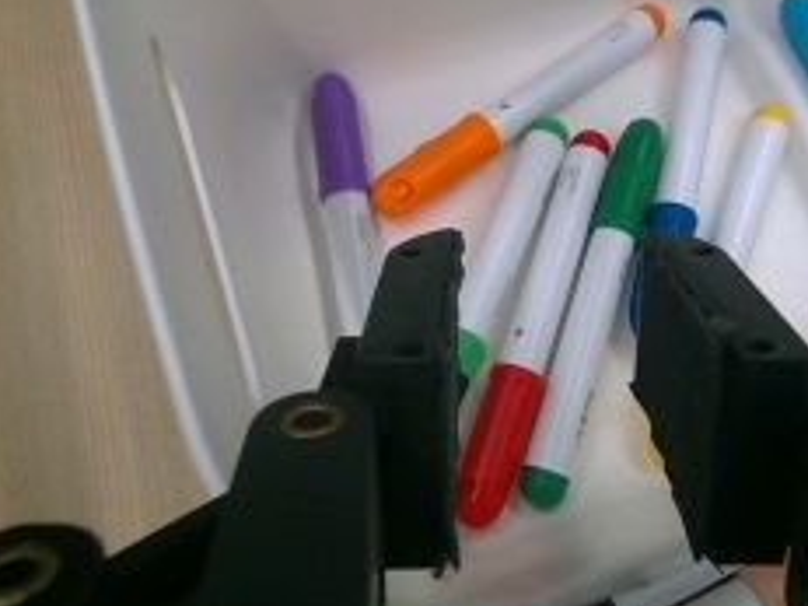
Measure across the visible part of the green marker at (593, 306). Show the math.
Real size ≈ 13.4 cm
Endpoints: (536, 506), (647, 119)
Size in the image = √((647 − 536)² + (506 − 119)²) = 403 px
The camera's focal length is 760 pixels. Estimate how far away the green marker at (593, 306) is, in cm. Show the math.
Depth = focal length × real size / size in the image = 760 × 13.4 / 403 = 25.3 cm
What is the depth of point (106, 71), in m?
0.112
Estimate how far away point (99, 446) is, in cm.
22.8
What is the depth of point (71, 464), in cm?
22.5
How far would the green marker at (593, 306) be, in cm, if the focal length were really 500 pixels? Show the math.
Depth = focal length × real size / size in the image = 500 × 13.4 / 403 = 16.6 cm
